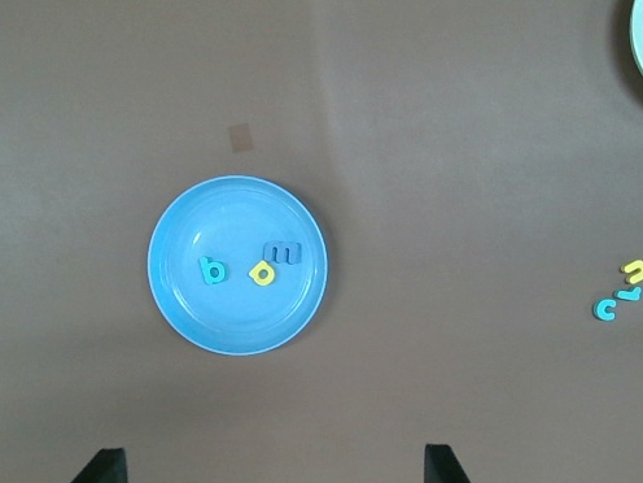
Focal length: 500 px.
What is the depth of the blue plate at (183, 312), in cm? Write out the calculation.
Actual span ≈ 19.9 cm
Edges: (237, 175), (237, 355)
Span in the image = 355 - 175 = 180 px
Distance = focal length · actual span / span in the image = 500 · 19.9 / 180 = 55.3 cm
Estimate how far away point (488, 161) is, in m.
0.563
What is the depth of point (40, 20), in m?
0.553
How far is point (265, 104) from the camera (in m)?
0.560
